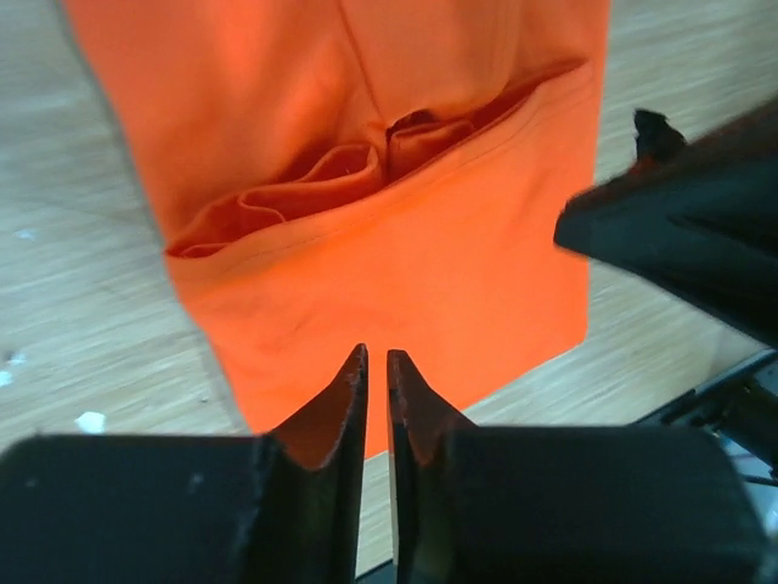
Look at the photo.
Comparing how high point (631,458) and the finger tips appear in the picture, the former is lower.
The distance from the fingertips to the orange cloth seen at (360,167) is 0.08 m.
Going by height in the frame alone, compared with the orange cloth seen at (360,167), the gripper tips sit lower.
